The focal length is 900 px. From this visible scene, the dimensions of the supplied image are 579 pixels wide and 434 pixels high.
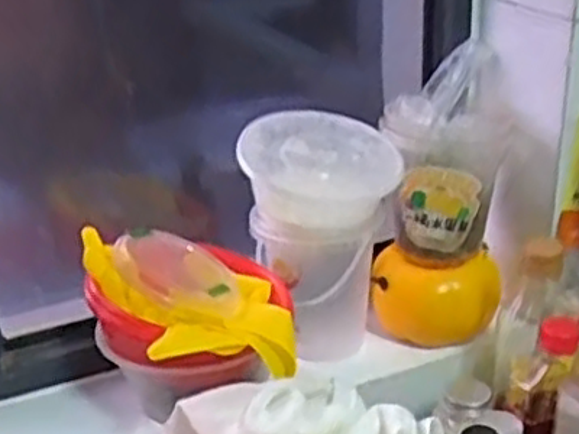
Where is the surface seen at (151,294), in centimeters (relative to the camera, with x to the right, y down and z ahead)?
(-11.5, 6.5, 74.5)

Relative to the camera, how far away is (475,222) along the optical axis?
85.2 cm

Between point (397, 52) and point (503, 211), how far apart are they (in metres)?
0.331

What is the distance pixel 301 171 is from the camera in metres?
0.795

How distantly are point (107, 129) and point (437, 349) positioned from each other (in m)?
1.025

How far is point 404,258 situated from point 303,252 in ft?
0.382

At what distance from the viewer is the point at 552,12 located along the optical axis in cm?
80.1

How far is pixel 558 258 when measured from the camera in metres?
0.759

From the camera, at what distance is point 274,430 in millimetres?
635

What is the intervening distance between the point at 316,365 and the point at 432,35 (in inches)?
13.73

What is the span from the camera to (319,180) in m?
0.793

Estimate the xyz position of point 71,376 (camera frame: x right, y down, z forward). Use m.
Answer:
(-0.204, 0.150, 0.832)

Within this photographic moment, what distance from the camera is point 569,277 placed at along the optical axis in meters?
0.846

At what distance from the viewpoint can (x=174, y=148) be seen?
1175 millimetres

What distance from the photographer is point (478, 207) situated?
84.0cm

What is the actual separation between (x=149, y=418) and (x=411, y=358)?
256 millimetres

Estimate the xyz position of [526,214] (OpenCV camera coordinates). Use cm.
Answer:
(23.2, -0.2, 88.0)
